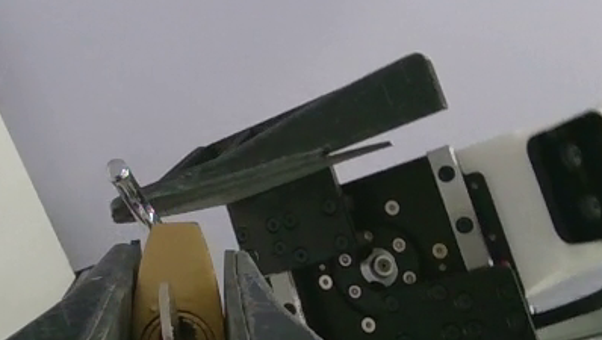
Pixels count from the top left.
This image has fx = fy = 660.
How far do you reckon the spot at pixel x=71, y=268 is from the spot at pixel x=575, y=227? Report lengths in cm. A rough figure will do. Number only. 75
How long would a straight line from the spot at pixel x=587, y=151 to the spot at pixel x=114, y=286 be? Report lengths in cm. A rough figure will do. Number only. 17
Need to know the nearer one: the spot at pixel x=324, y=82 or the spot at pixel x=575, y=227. spot at pixel x=575, y=227
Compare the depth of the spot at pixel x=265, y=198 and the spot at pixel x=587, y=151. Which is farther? spot at pixel x=265, y=198
